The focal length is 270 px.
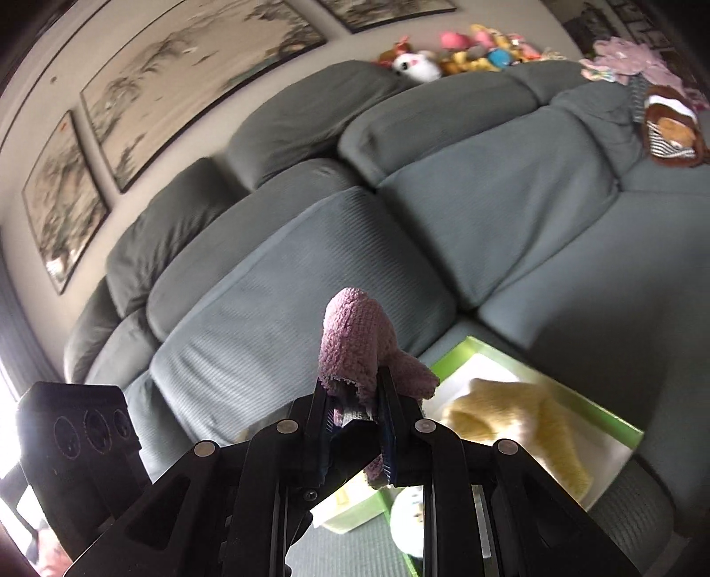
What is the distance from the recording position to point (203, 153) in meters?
0.745

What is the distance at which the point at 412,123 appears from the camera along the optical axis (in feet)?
1.928

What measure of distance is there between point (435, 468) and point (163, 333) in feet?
2.722

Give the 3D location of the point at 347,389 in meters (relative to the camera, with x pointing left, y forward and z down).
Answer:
(0.002, 0.111, 0.036)

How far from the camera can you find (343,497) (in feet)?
0.855

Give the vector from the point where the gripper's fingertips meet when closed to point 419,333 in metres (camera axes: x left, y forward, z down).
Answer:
(-0.125, 0.373, 0.019)

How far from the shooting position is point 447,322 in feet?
1.706

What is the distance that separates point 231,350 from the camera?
507 millimetres

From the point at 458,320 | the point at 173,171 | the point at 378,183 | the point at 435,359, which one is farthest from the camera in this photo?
the point at 173,171

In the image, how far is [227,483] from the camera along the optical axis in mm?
65

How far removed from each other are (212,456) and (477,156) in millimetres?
658

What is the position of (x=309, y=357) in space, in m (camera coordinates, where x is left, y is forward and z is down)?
(0.078, 0.485, 0.099)

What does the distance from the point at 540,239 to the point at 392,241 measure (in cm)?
33.4

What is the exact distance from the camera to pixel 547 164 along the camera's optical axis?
45.9cm

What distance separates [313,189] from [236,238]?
228 mm

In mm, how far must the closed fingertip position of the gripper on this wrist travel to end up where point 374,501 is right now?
229

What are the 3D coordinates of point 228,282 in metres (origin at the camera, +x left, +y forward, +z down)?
(0.263, 0.539, -0.045)

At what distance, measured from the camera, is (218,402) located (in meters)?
0.521

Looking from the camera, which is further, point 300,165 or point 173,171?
point 173,171

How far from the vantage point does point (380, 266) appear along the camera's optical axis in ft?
1.602

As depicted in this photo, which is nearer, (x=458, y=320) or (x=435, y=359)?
(x=435, y=359)

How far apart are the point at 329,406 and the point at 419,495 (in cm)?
13.8

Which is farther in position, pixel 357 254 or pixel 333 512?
pixel 357 254

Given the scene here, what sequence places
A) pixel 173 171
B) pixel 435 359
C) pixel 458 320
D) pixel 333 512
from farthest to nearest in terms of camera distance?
pixel 173 171 > pixel 458 320 > pixel 435 359 > pixel 333 512

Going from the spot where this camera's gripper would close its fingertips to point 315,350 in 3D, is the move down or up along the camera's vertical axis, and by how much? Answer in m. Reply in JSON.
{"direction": "down", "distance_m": 0.048}

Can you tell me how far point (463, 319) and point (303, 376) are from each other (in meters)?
0.337

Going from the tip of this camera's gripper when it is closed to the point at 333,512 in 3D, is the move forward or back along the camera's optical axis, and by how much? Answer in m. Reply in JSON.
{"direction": "forward", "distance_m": 0.119}
